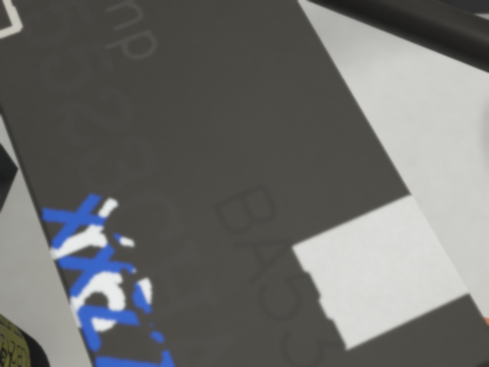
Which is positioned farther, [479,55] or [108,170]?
[479,55]

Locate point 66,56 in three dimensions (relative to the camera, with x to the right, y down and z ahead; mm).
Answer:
(-31, -22, 127)

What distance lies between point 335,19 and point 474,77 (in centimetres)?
9.2

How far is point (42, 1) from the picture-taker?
0.132m

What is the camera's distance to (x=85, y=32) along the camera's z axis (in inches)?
5.08

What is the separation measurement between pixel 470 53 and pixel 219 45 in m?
0.225

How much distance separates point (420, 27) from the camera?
333 millimetres

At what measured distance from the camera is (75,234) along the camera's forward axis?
0.375ft

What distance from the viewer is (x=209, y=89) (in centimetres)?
12.4

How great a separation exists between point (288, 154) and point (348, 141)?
0.39 inches

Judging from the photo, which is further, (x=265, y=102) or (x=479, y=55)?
(x=479, y=55)

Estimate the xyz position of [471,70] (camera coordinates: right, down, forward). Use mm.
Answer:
(138, -69, 449)

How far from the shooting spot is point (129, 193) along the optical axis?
0.384 ft

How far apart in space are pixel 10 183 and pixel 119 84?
31.4cm

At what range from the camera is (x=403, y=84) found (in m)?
0.445

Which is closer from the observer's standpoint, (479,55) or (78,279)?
(78,279)

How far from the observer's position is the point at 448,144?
429 millimetres

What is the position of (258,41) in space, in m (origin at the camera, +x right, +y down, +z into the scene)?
(0.002, -0.025, 0.128)

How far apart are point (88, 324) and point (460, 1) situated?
1.314 feet

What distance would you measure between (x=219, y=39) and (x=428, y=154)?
319 mm

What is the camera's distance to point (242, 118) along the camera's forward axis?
0.401ft
